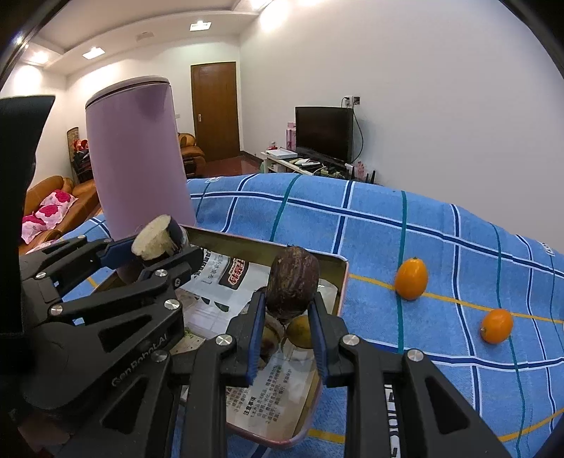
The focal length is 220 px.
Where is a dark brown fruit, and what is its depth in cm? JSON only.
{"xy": [294, 271], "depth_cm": 10.4}
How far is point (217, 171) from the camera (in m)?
3.364
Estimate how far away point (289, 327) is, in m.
0.154
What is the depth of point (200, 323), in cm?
17.5
